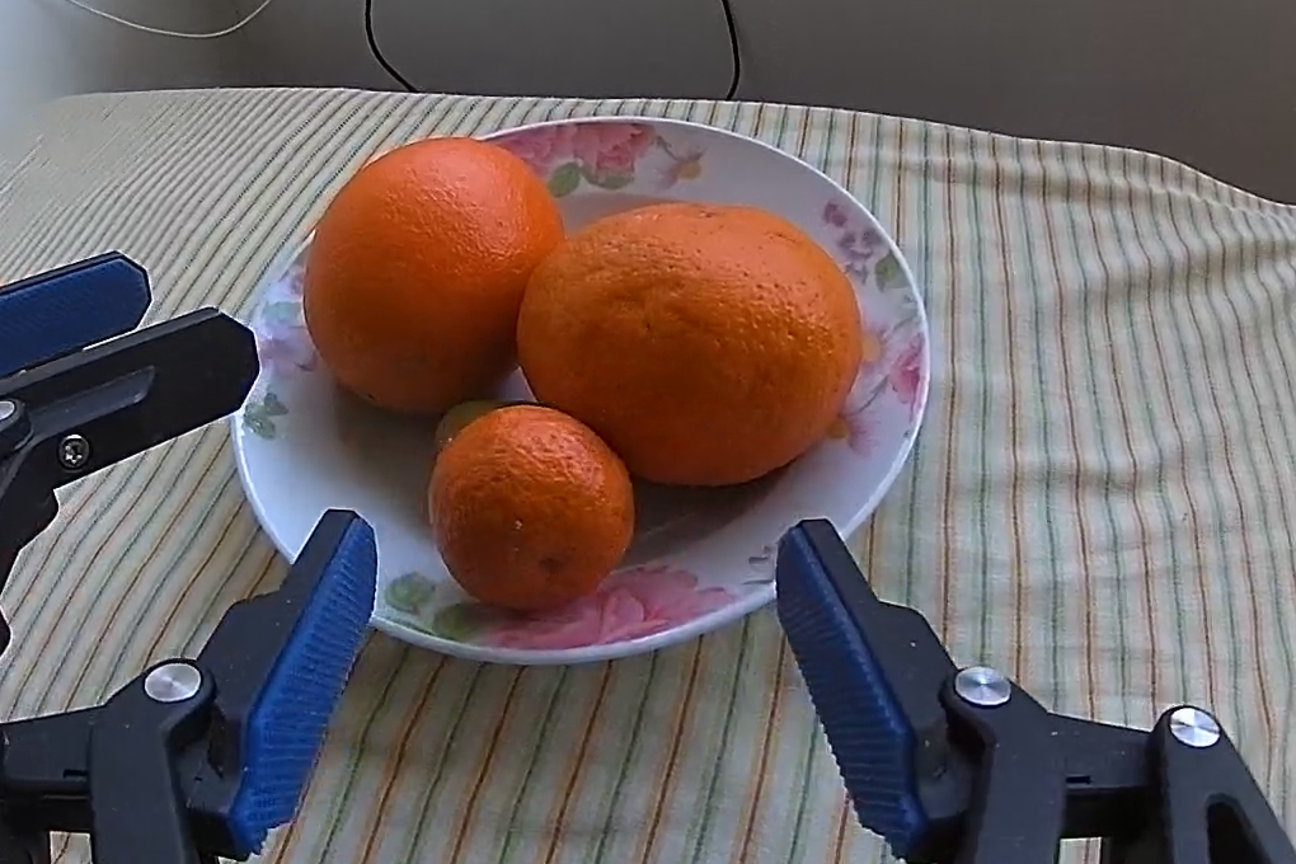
1. Suppose the image is cut in two down the middle and only the left piece is saved. Is the part of the floral plate at pixel (893,278) in the saved piece?
no
2. When the floral plate at pixel (893,278) is dragged toward the photo's centre, which side of it leads, right or left?
left
